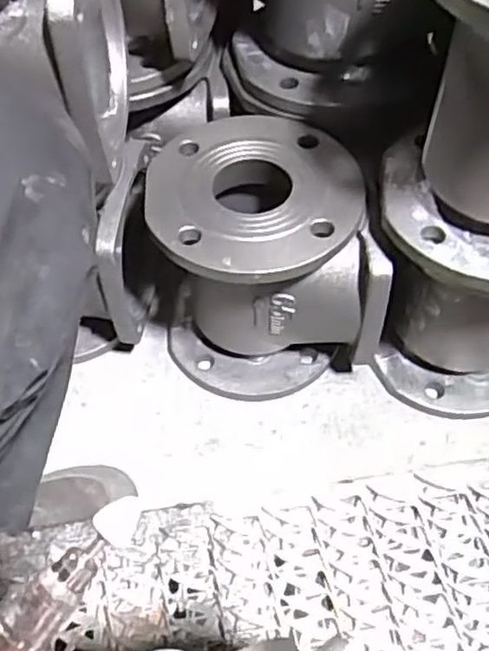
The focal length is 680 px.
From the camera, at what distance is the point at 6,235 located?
0.865 feet

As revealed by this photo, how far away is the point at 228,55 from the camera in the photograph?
669 mm

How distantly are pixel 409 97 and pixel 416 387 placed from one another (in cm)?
26.5

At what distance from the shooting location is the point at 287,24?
56.7cm

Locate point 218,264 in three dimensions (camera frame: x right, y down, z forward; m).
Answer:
(-0.019, -0.045, 0.509)

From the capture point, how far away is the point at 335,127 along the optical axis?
58.4cm

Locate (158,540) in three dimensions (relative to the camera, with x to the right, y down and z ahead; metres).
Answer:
(-0.049, 0.121, 0.383)

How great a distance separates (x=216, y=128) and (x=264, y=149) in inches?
1.97

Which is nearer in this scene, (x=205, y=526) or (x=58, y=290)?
(x=58, y=290)

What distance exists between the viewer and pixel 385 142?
56.5 cm

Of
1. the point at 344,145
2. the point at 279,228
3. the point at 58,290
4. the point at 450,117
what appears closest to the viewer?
the point at 58,290

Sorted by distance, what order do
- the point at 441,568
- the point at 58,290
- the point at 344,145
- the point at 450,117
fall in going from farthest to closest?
the point at 344,145 → the point at 450,117 → the point at 441,568 → the point at 58,290

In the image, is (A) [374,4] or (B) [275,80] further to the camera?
(B) [275,80]

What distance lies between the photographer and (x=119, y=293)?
0.600m

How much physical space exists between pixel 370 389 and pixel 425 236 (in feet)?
0.691

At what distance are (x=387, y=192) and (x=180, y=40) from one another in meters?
0.218

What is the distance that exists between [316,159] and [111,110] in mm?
170

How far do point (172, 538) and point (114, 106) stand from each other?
343 millimetres

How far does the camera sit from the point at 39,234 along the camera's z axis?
27.3 cm

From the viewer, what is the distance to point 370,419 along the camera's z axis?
0.646 meters

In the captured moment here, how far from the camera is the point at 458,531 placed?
15.17 inches

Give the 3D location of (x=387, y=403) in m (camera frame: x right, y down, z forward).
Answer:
(0.136, 0.074, 0.656)

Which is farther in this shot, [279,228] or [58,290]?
[279,228]
